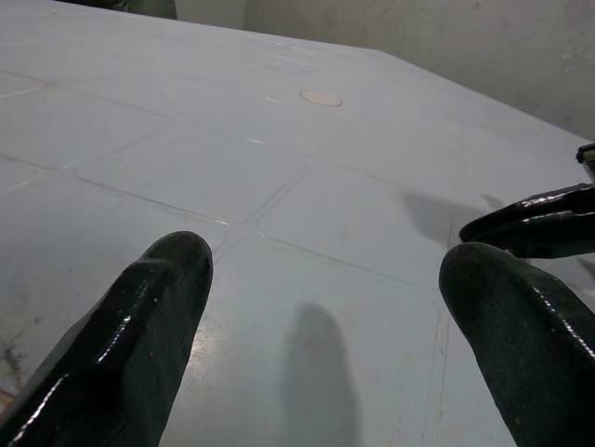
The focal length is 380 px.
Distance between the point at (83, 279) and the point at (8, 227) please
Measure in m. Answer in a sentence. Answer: The Euclidean distance from the point at (83, 279) to the point at (8, 227) measures 0.046 m.
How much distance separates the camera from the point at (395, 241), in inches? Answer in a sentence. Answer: From the lens, the point at (395, 241) is about 8.1 in away.
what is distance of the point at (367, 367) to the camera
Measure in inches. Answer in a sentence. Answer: The camera is separated from the point at (367, 367) by 5.3 in.
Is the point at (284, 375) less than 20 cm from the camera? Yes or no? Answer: Yes.
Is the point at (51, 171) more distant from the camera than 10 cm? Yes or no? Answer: Yes.
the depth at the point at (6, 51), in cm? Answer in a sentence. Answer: The range from the camera to the point at (6, 51) is 32.5 cm.
